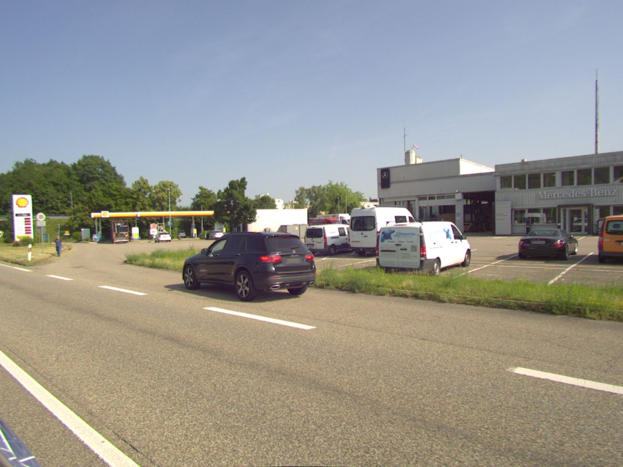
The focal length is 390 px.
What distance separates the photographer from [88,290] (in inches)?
468

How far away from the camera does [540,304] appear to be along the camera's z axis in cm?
807

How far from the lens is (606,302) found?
288 inches

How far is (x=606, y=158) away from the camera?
32042 mm

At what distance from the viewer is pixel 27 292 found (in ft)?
37.1

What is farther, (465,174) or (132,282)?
(465,174)

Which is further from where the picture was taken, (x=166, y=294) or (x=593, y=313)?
(x=166, y=294)

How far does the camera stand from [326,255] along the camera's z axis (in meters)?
8.83

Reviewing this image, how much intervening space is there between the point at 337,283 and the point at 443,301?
254cm

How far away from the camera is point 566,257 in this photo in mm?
16411

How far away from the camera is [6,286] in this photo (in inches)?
499

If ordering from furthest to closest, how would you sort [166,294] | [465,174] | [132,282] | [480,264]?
[465,174] → [480,264] → [132,282] → [166,294]

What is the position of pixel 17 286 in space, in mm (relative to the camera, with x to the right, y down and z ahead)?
(-9994, 1737, 12988)

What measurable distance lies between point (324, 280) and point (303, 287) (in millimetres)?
609

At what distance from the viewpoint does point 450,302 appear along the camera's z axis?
903cm

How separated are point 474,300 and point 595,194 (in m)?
31.2

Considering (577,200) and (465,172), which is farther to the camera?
(465,172)

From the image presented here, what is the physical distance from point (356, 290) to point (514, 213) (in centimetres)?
3139

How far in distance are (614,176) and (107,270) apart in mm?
37540

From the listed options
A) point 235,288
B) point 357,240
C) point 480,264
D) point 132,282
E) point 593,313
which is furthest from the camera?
point 357,240

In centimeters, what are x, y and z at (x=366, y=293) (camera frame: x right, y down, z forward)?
(148, 159, 1060)

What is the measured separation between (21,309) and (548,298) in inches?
448

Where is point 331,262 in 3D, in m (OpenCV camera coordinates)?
(0.45, 0.63, 8.85)
